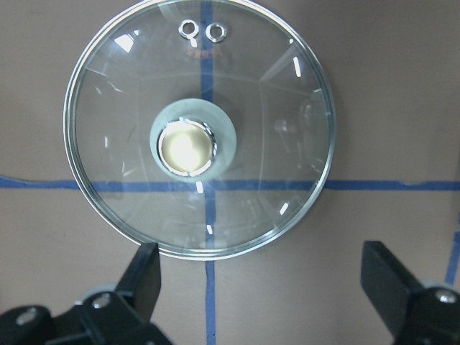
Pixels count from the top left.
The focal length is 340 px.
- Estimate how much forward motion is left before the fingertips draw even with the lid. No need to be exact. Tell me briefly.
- Around 10 cm to go.
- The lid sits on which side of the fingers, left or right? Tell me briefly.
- Left, judging by the image.
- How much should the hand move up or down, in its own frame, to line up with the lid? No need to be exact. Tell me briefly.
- 6 cm up.
